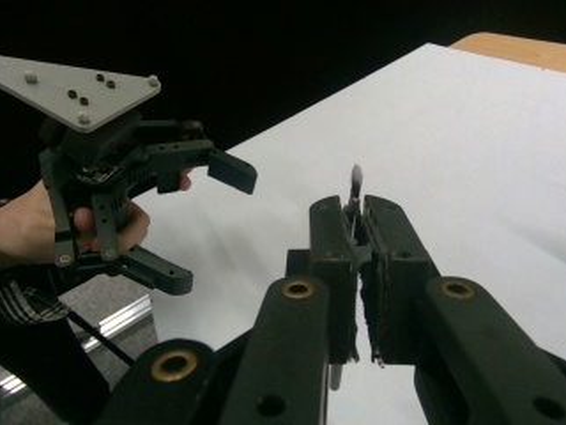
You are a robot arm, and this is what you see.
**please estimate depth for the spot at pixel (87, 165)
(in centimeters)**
24.4

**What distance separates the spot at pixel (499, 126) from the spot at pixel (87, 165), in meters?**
0.368

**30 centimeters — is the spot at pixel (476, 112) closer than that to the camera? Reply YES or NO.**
NO

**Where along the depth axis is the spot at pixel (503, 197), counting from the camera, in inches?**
12.0

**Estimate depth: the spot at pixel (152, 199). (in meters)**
0.504

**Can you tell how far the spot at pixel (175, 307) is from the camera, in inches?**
13.8

